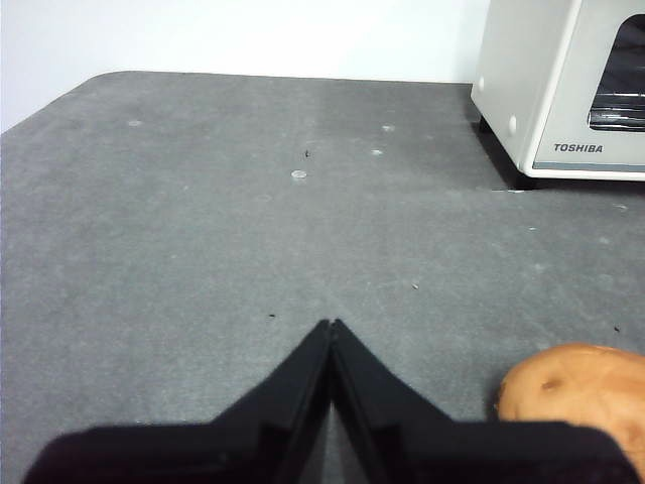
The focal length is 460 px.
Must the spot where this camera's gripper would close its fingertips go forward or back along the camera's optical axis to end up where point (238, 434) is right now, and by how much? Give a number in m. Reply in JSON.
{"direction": "back", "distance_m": 0.067}

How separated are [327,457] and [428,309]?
4.76 inches

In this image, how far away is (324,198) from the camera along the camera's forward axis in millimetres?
417

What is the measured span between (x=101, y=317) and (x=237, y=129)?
0.32 m

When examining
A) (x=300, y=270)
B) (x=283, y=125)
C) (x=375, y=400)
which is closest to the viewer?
(x=375, y=400)

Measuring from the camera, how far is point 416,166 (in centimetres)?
47.2

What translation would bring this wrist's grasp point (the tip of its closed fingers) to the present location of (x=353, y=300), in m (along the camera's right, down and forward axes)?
(0.015, 0.009, 0.183)

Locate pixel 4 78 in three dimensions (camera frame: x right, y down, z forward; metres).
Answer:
(-0.519, -0.263, 0.729)

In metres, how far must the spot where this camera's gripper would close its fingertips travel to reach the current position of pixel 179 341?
0.18

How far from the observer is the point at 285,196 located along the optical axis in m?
0.42

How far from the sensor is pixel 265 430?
0.06 meters

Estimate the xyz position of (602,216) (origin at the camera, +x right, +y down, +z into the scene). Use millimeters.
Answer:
(235, -23, 398)

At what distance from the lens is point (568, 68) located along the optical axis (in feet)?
1.16

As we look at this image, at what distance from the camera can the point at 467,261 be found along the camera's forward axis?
34.3 cm

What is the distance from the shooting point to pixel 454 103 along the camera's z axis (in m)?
0.64

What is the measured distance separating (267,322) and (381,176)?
0.22 meters

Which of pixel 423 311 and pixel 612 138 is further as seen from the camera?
pixel 612 138

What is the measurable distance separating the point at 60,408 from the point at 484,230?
1.034 ft

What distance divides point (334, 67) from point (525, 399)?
63.5 cm

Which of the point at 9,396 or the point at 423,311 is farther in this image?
the point at 423,311

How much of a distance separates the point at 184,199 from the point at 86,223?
80mm

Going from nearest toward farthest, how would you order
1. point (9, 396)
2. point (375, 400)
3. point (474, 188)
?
point (375, 400)
point (9, 396)
point (474, 188)

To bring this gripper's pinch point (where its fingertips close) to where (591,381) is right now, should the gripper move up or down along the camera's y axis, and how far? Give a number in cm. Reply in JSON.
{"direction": "down", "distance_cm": 3.0}

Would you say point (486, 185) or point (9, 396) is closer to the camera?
point (9, 396)

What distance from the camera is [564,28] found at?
1.113ft

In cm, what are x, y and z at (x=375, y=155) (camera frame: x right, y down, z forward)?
(4.9, -9.4, 49.4)

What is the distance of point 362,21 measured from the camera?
0.69m
